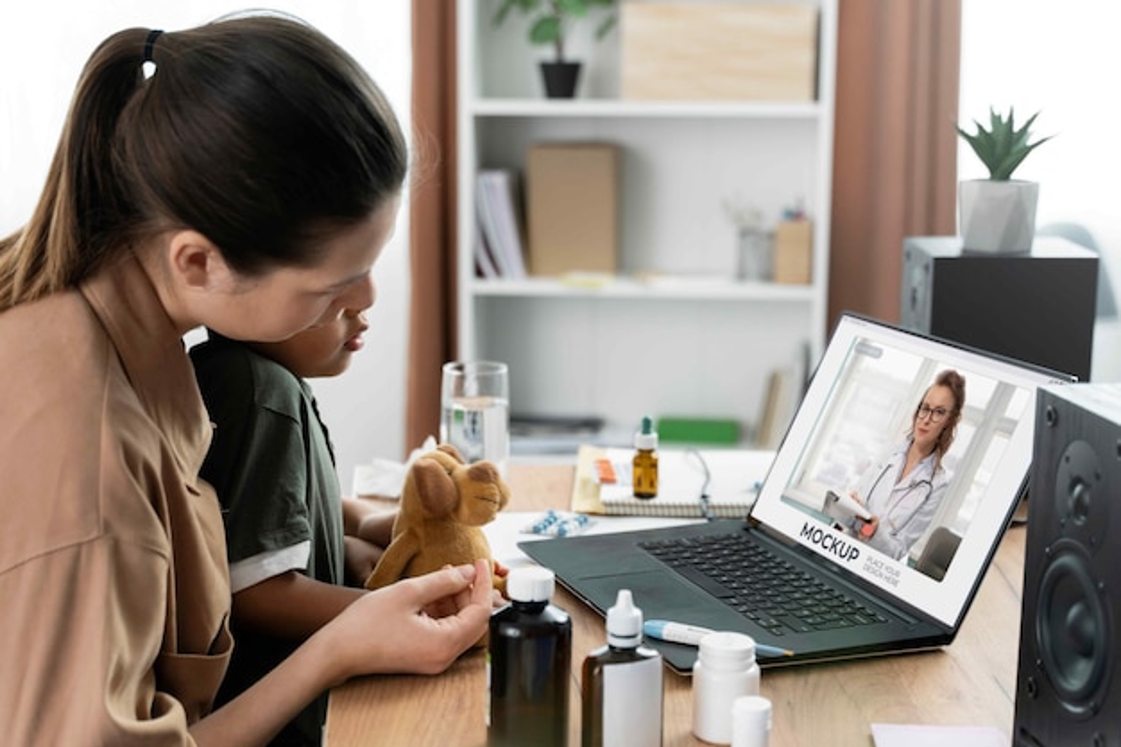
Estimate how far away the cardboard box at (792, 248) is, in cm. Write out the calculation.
Opposite edges: (792, 220), (792, 284)
Actual span ≈ 14.0 cm
Apparent span = 284 - 220 = 64 px
Focal length ≈ 1490 px
Depth = focal length × actual span / apparent span = 1490 × 14.0 / 64 = 325.9 cm
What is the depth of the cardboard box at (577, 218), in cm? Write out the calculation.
Opposite edges: (572, 142), (572, 273)
Actual span ≈ 29.1 cm
Apparent span = 273 - 142 = 131 px
Depth = focal length × actual span / apparent span = 1490 × 29.1 / 131 = 331.0 cm
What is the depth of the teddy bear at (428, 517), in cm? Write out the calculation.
Opposite edges: (441, 446), (391, 584)
Actual span ≈ 13.8 cm
Apparent span = √((441 - 391)² + (584 - 446)²) = 147 px
Depth = focal length × actual span / apparent span = 1490 × 13.8 / 147 = 139.9 cm
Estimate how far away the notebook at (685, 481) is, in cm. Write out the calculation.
Opposite edges: (573, 479), (762, 484)
Actual span ≈ 24.1 cm
Apparent span = √((762 - 573)² + (484 - 479)²) = 189 px
Depth = focal length × actual span / apparent span = 1490 × 24.1 / 189 = 190.0 cm
